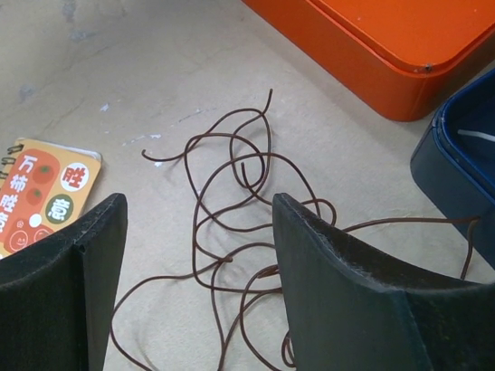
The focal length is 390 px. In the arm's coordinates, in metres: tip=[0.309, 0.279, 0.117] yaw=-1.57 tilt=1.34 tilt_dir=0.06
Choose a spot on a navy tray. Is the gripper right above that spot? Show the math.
Navy tray: at (458, 162)
Spot straight below the gripper: (246, 255)
Gap right in the image ≈ 0.110 m
Gap up in the image ≈ 0.026 m
Image right, in the arm's axes = (cos(yaw), sin(yaw)) = (cos(-1.57), sin(-1.57)) = (0.001, -1.000)
Image up, in the arm's axes = (-sin(yaw), cos(yaw)) = (1.000, 0.001)
Move = gap right * image right + gap up * image up = 0.110 * (0.001, -1.000) + 0.026 * (1.000, 0.001) = (0.026, -0.110) m
Target = tip + move = (0.309, 0.279) + (0.026, -0.110) = (0.335, 0.169) m
Length of the move = sqrt(0.026^2 + (-0.110)^2) = 0.113 m
Lined up (within 0.02 m)? 0.113 >= 0.02, so no
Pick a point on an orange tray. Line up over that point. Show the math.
Orange tray: at (404, 9)
Spot straight below the gripper: (246, 255)
Gap right in the image ≈ 0.123 m
Gap up in the image ≈ 0.163 m
Image right, in the arm's axes = (cos(yaw), sin(yaw)) = (cos(-1.57), sin(-1.57)) = (0.001, -1.000)
Image up, in the arm's axes = (-sin(yaw), cos(yaw)) = (1.000, 0.001)
Move = gap right * image right + gap up * image up = 0.123 * (0.001, -1.000) + 0.163 * (1.000, 0.001) = (0.163, -0.123) m
Target = tip + move = (0.309, 0.279) + (0.163, -0.123) = (0.472, 0.156) m
Length of the move = sqrt(0.163^2 + (-0.123)^2) = 0.204 m
Lined up already (within 0.02 m)? 0.204 >= 0.02, so no
